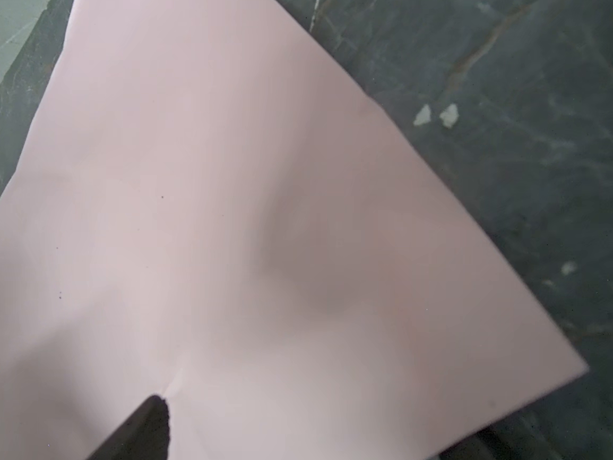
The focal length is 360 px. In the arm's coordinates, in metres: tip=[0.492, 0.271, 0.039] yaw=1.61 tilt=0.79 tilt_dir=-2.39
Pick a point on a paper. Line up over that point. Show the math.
Paper: at (233, 256)
Spot straight below the gripper: (340, 385)
Gap right in the image ≈ -0.045 m
Gap up in the image ≈ 0.038 m
Image right, in the arm's axes = (cos(yaw), sin(yaw)) = (cos(1.61), sin(1.61)) = (-0.039, 0.999)
Image up, in the arm's axes = (-sin(yaw), cos(yaw)) = (-0.999, -0.039)
Move = gap right × image right + gap up × image up = -0.045 × (-0.039, 0.999) + 0.038 × (-0.999, -0.039) = (-0.036, -0.046) m
New position = tip + move = (0.492, 0.271) + (-0.036, -0.046) = (0.456, 0.225) m
Distance to move = √((-0.036)² + (-0.046)²) = 0.058 m
Already lined up (within 0.02 m)? 0.058 ≥ 0.02, so no
